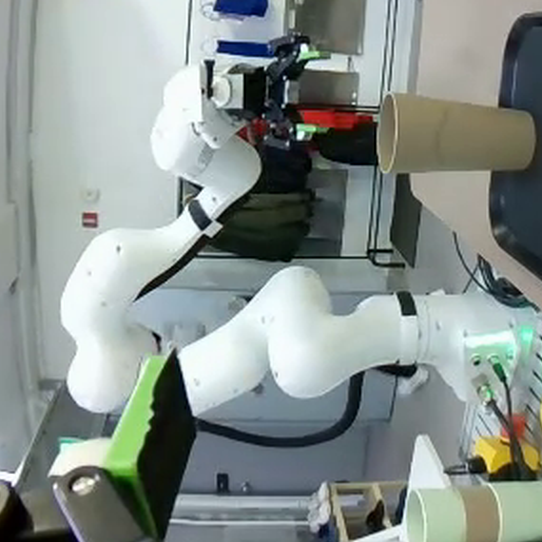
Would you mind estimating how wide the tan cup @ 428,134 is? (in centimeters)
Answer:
approximately 6.9 centimeters
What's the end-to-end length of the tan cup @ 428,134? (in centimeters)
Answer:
approximately 16.8 centimeters
